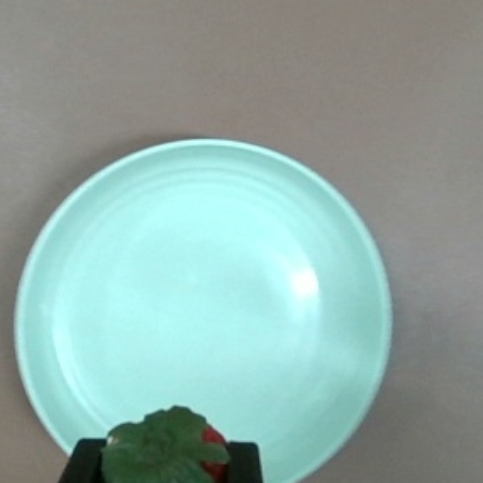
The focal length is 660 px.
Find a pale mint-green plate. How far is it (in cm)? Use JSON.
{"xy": [207, 277], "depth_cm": 36.8}
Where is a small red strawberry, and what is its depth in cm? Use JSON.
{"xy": [165, 460], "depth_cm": 13.8}
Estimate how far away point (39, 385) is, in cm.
34.8
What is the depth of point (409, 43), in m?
0.370
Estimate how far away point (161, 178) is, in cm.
35.1
